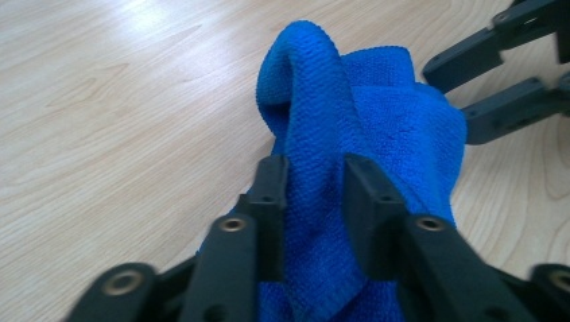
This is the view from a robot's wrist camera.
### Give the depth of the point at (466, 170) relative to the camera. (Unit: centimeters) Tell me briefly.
The camera is 16.7 centimeters from the point at (466, 170).

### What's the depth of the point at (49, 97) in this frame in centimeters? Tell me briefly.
That's 20.3 centimeters.

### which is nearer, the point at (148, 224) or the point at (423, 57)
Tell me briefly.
Should be the point at (148, 224).

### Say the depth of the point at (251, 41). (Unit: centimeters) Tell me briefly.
24.1 centimeters, roughly.

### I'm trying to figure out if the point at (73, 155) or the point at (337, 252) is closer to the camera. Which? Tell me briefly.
The point at (337, 252) is the nearer one.

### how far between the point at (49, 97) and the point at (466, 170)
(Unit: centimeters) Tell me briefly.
My estimate is 27.6 centimeters.

